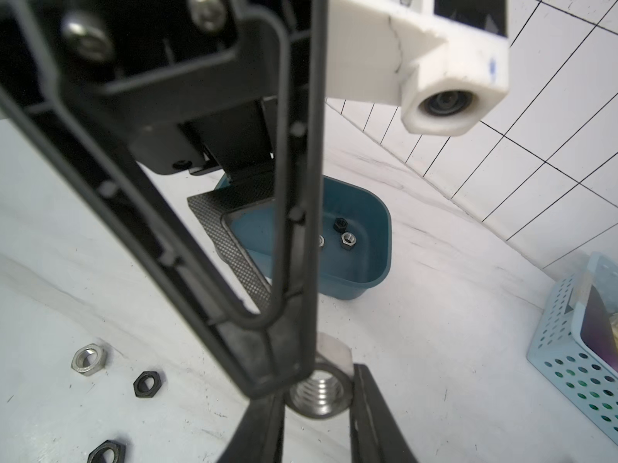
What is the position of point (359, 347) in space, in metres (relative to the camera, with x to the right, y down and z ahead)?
(0.065, 0.137, 0.326)

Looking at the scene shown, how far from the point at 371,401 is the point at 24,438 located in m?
0.326

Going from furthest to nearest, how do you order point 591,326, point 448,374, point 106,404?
1. point 591,326
2. point 448,374
3. point 106,404

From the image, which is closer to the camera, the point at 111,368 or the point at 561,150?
the point at 111,368

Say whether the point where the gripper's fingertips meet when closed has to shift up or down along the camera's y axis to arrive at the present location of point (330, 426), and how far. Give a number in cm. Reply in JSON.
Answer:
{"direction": "down", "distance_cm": 14.0}

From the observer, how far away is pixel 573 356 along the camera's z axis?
0.307m

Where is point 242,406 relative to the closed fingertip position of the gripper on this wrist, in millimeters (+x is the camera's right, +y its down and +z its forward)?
(-71, 117, 174)

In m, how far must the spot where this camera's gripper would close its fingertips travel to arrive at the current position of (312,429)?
0.221

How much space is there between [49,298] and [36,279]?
0.030 m

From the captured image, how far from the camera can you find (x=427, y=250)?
1.467 feet

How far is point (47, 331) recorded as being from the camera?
27.7 cm

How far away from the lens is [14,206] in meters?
0.351

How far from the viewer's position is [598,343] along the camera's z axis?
0.336m

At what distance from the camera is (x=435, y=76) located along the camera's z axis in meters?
0.067

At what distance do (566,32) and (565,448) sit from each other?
1.662 ft

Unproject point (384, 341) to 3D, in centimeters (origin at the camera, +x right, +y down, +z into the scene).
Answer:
(10.0, 13.4, 33.7)

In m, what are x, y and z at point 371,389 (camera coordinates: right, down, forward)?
(0.019, 0.045, 0.079)

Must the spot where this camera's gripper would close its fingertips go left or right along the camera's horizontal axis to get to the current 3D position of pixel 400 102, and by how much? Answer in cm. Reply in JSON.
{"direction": "right", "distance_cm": 2.5}

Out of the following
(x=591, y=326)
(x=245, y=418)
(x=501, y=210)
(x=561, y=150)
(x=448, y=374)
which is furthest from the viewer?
(x=501, y=210)

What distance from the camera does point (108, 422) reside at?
24.4 centimetres

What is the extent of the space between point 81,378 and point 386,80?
0.352m

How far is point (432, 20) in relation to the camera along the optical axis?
0.217 feet

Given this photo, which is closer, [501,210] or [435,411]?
[435,411]

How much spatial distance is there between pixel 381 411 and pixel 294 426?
24.3cm

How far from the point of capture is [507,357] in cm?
35.6

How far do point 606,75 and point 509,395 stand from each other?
1.384 feet

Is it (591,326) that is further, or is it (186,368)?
(591,326)
